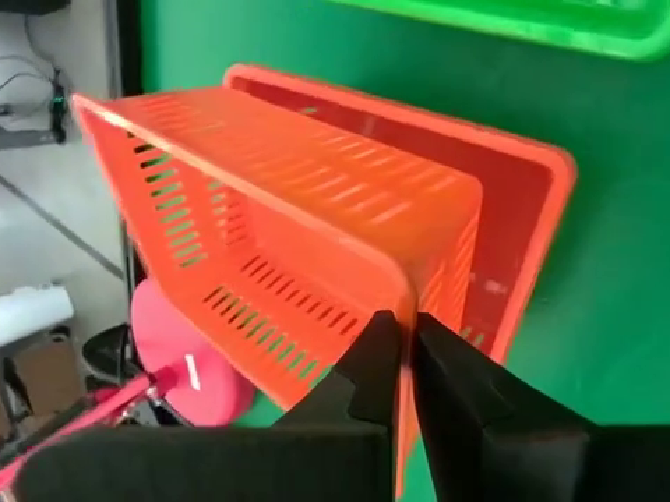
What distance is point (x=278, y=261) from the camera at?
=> Around 23.0 centimeters.
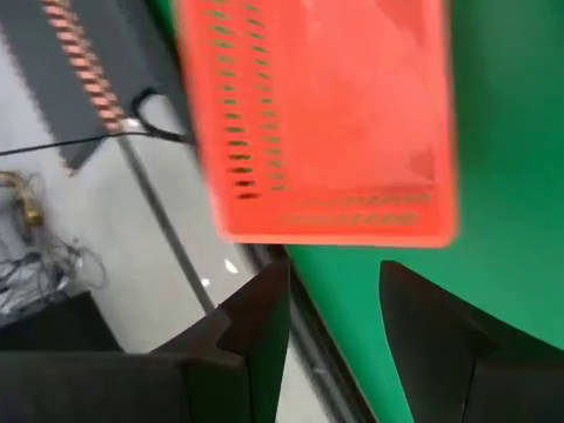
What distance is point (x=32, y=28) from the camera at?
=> Around 160.1 centimeters.
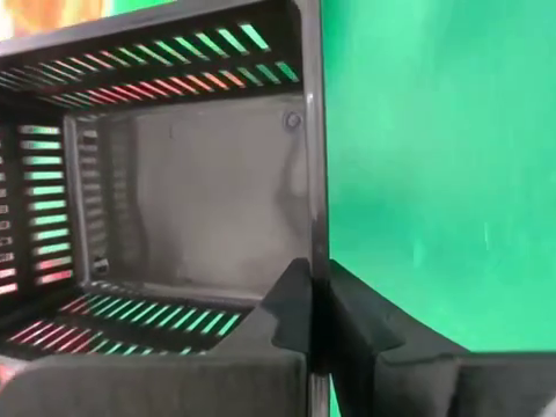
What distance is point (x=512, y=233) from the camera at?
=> Around 25.0 centimeters.
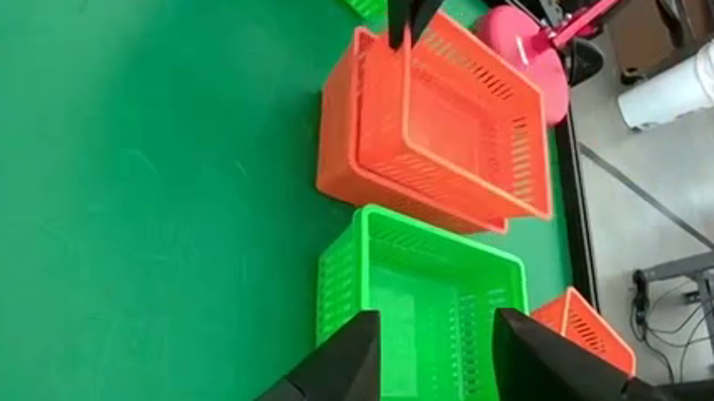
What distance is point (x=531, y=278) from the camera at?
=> Around 49.8 centimeters.
